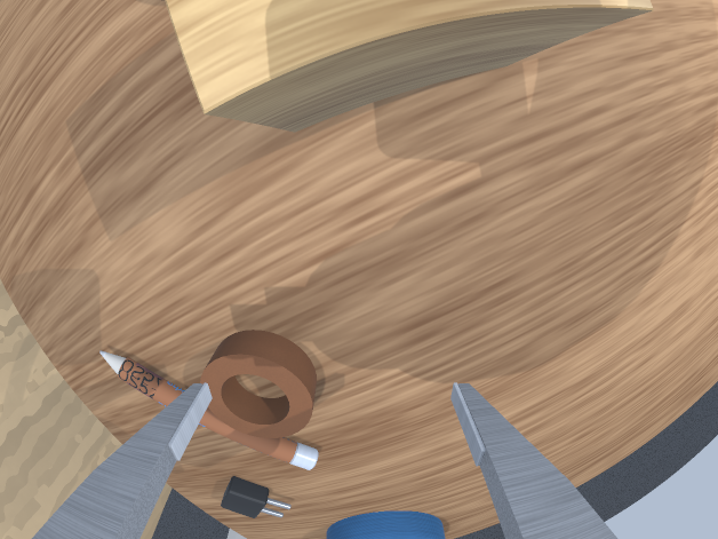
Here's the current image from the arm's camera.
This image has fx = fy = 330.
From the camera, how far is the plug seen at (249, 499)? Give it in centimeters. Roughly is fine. approx. 17 cm
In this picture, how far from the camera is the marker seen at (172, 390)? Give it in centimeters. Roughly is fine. approx. 14 cm
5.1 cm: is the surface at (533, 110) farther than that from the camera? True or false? true
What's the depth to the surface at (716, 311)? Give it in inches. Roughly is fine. approx. 6 in
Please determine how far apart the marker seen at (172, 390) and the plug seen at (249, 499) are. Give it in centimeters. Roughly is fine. approx. 10 cm
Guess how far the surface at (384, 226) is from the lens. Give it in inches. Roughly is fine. approx. 5 in
